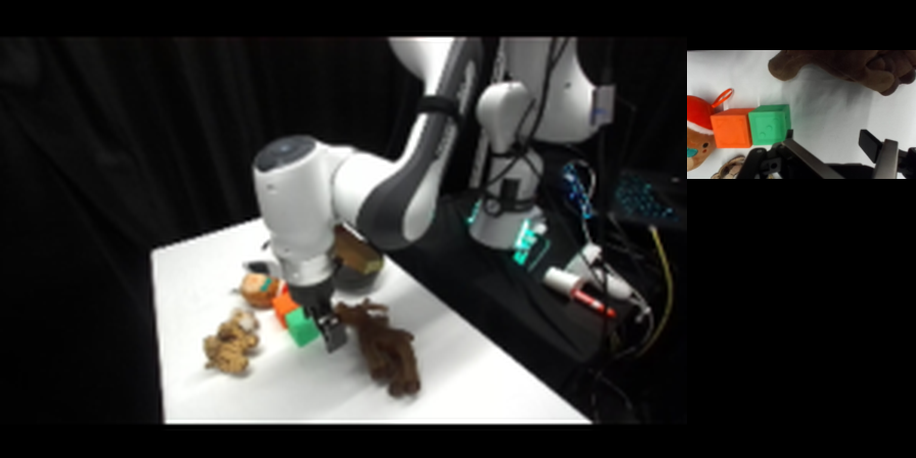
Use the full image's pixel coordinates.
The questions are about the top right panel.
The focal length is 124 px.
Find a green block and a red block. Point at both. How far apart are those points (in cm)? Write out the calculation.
Green block: at (770, 124), depth ≈ 18.6 cm
Red block: at (731, 129), depth ≈ 18.6 cm
Difference in the image plane ≈ 5.9 cm
Depth difference = 18.6 − 18.6 = 0.0 cm
Total distance = √(difference in the image plane² + depth difference²) = √(5.9² + 0.0²) = 5.9 cm
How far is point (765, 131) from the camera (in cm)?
18.8
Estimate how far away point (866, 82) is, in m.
0.170
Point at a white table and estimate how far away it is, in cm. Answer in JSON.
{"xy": [830, 107], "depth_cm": 22.5}
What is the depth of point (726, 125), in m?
0.185
